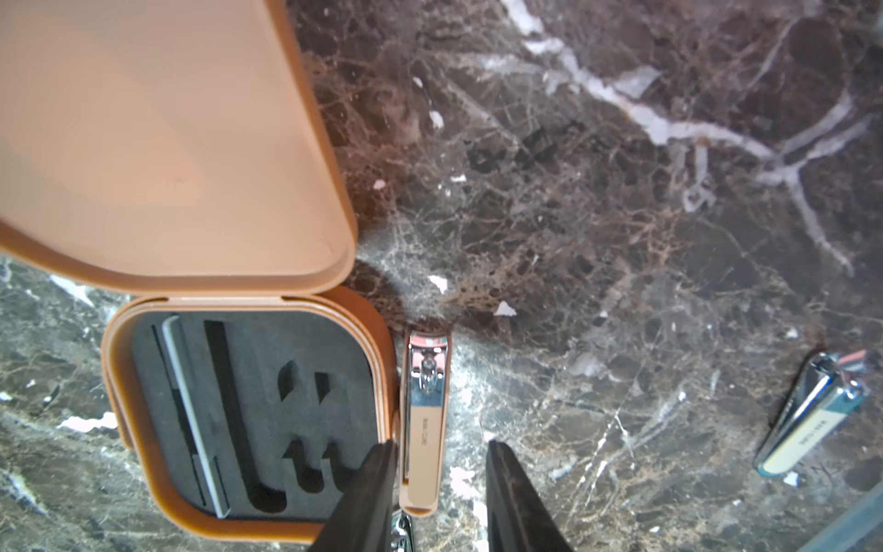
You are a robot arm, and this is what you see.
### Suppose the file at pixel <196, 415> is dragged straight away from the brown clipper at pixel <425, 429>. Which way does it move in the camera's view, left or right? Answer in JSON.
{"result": "left"}

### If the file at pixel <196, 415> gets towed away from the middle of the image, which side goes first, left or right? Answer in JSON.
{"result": "left"}

